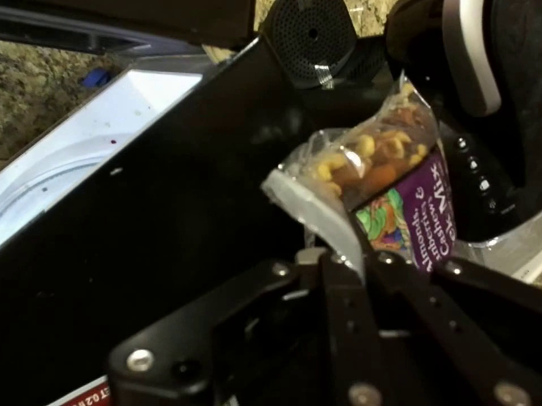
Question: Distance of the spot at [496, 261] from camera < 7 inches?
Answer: No.

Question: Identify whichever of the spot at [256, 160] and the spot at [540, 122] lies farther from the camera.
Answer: The spot at [540, 122].

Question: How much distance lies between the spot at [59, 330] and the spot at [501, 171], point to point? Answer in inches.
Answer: Approximately 12.7 inches.

